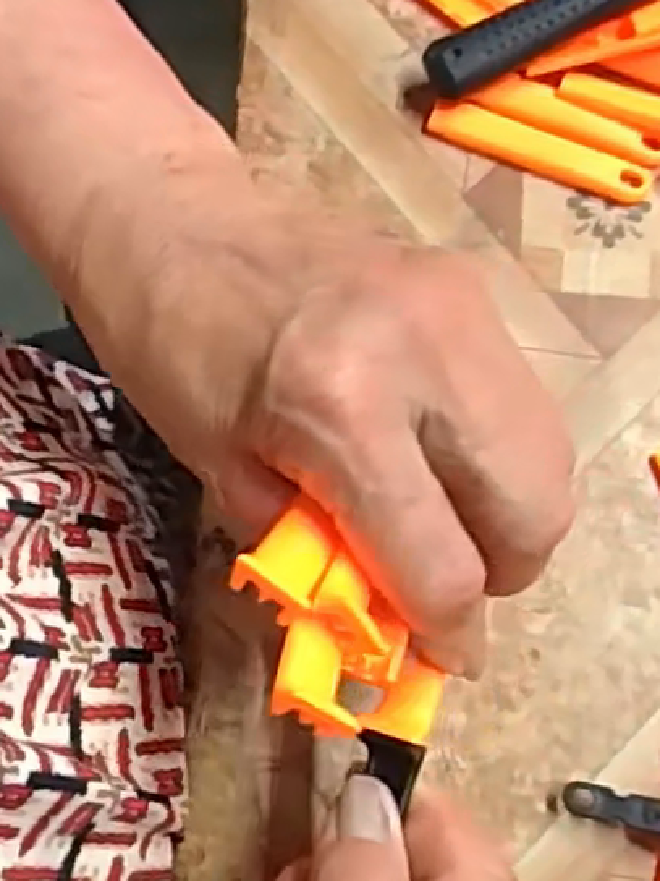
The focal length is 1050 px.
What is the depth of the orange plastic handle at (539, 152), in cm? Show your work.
Edges: (429, 112), (650, 194)
Real size ≈ 7.9 cm
Size in pixels = √((650 − 429)² + (194 − 112)²) = 236 px
Depth = focal length × real size ÷ size in pixels = 1050 × 7.9 ÷ 236 = 35.1 cm
